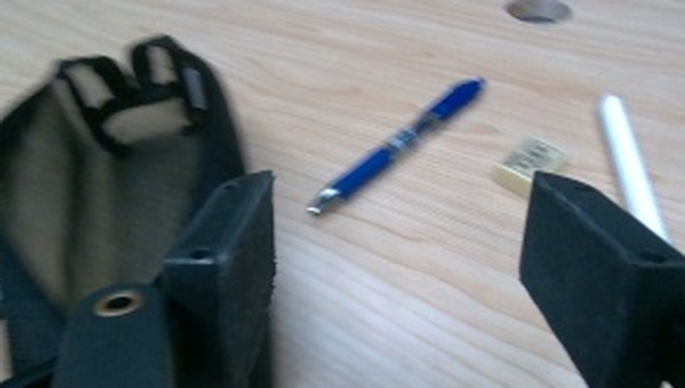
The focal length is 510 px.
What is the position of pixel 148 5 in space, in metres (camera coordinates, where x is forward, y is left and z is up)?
(0.454, 0.173, 0.169)

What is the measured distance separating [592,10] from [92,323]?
42.7 centimetres

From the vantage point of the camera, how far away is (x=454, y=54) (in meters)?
0.355

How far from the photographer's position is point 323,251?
0.772 feet

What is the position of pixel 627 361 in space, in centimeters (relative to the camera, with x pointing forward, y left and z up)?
(7.2, -4.1, -2.4)

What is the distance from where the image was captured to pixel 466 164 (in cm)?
27.1

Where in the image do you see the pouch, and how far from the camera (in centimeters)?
(106, 160), 29.4 centimeters

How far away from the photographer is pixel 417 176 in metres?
0.267

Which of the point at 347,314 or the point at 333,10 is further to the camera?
the point at 333,10

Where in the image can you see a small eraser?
(529, 162)

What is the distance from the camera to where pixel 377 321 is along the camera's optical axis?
207mm

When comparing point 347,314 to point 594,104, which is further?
point 594,104

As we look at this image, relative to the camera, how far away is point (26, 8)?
18.49 inches

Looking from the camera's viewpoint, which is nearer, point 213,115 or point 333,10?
point 213,115

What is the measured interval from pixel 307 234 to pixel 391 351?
0.071m

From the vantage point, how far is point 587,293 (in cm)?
7.9

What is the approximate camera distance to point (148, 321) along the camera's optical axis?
6.4 cm

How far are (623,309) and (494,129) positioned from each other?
233 millimetres

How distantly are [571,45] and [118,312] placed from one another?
36.4 cm

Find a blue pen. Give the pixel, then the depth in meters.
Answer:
(400,143), 0.272 meters

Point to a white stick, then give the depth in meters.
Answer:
(625, 155), 0.257 meters
